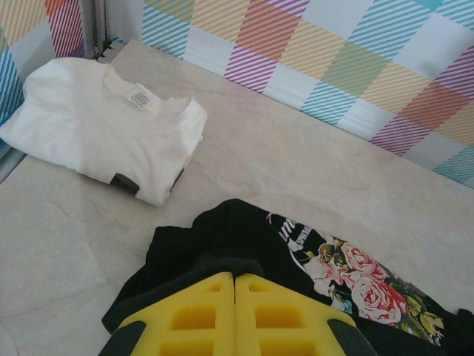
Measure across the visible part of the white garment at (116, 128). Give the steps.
Physical size ≈ 23.0 cm
Endpoints: (24, 91), (190, 158)
Size in the image = √((190 - 24)² + (158 - 91)²) = 179 px
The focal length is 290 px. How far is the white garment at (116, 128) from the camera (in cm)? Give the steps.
Distance = focal length × physical size / size in the image = 290 × 23.0 / 179 = 37.3 cm
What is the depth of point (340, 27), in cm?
47.4
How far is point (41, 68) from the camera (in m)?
0.396
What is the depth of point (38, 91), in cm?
37.9
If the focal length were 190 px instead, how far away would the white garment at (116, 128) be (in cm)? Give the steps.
Distance = focal length × physical size / size in the image = 190 × 23.0 / 179 = 24.4 cm
